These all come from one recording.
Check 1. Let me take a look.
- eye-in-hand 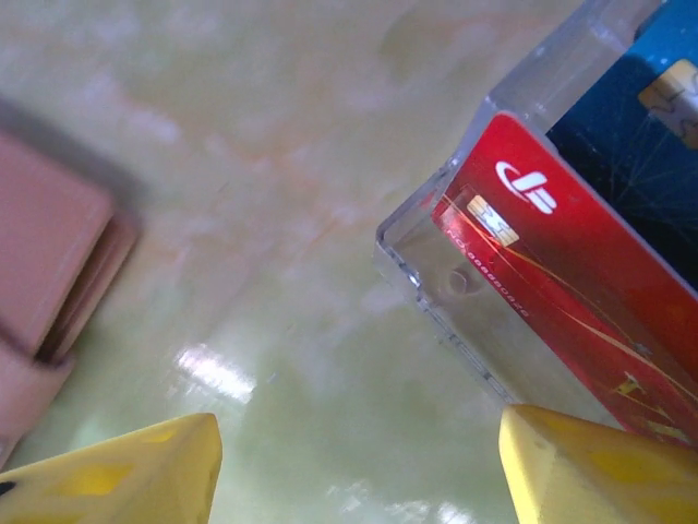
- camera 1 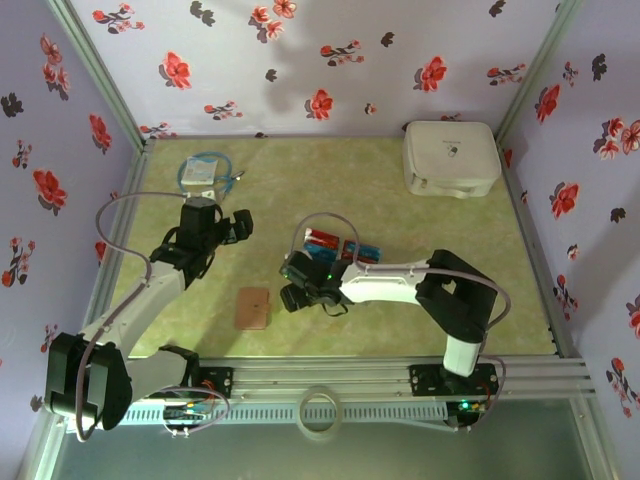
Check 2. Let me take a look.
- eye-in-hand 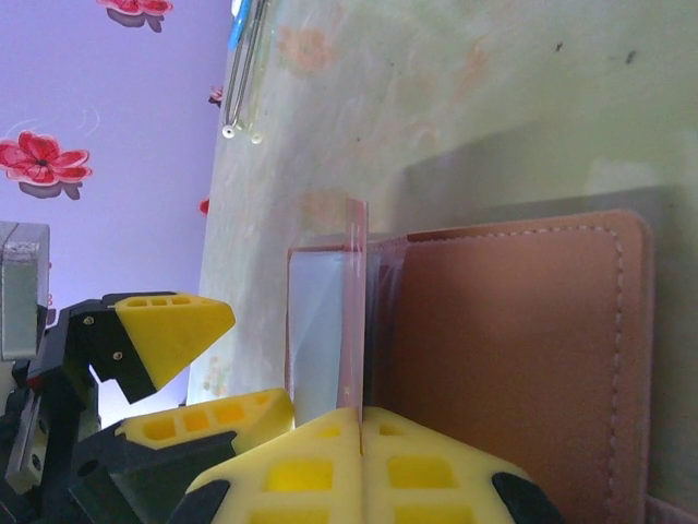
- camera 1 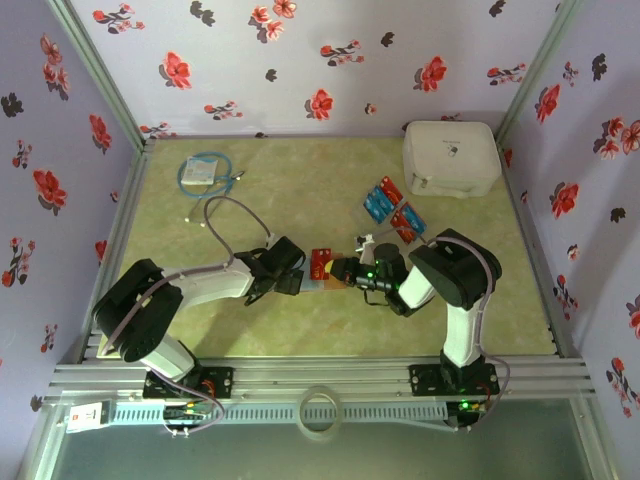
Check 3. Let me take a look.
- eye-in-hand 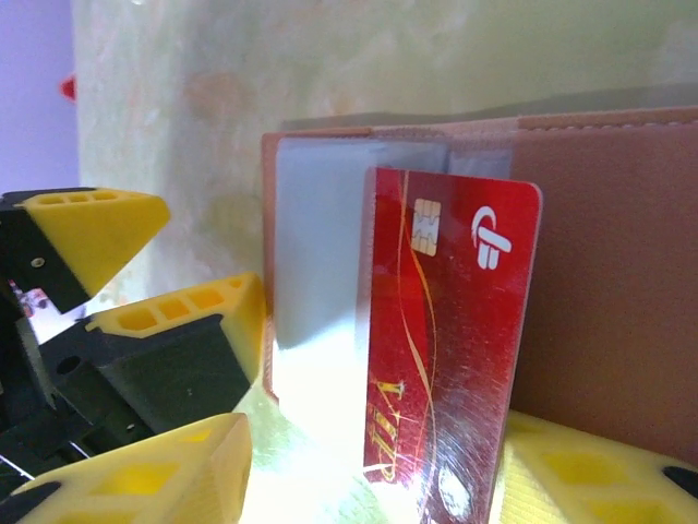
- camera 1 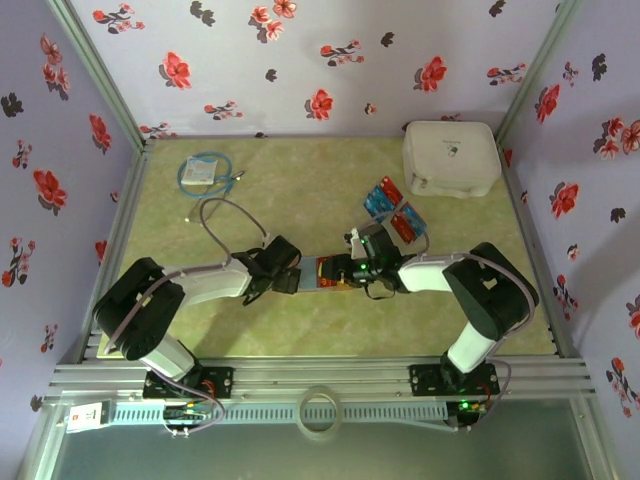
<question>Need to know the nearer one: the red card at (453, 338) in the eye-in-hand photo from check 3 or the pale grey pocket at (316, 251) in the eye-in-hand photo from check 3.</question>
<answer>the red card</answer>
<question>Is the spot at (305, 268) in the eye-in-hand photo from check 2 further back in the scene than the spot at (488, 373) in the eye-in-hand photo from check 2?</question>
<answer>yes</answer>
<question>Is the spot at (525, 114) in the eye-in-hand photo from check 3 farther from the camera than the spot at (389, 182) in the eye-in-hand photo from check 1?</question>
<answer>no</answer>
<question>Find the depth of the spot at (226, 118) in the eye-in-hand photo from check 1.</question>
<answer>119 millimetres</answer>
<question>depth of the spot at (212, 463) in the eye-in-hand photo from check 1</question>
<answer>90 millimetres</answer>
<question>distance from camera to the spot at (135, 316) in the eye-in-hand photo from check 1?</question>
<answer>123 millimetres</answer>
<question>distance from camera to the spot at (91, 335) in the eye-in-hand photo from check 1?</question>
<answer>125 millimetres</answer>
